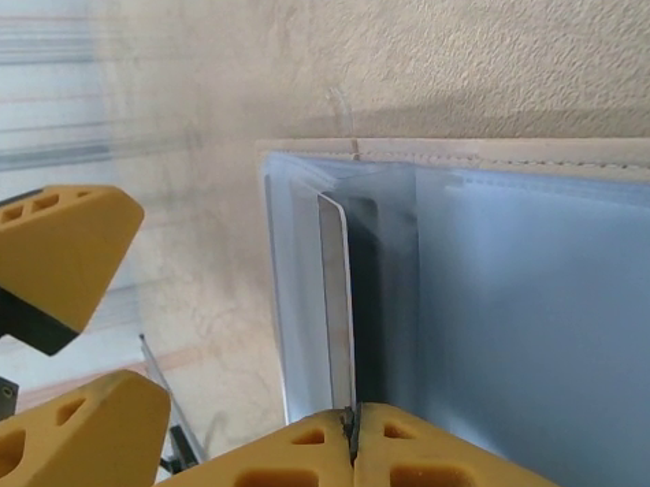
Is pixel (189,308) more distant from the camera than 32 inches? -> no
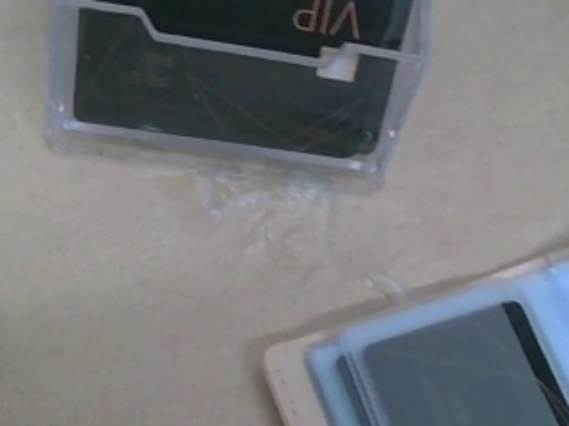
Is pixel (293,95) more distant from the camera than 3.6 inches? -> yes
